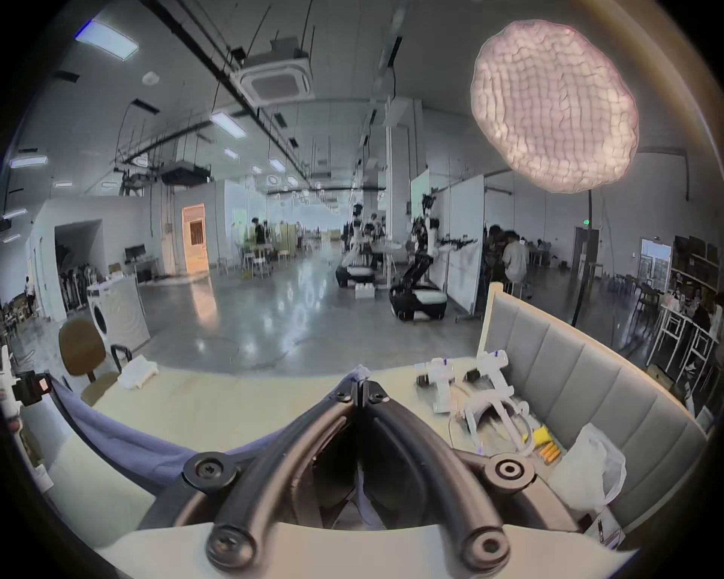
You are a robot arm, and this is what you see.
[INFO] point column 424, row 318 camera range: 2.52 m.
[INFO] distance point column 424, row 318 to point column 186, row 225: 7.79 m.
[INFO] point column 305, row 271 to point column 323, row 209 straight line: 2.71 m.
[INFO] point column 298, row 143 depth estimate: 6.67 m.
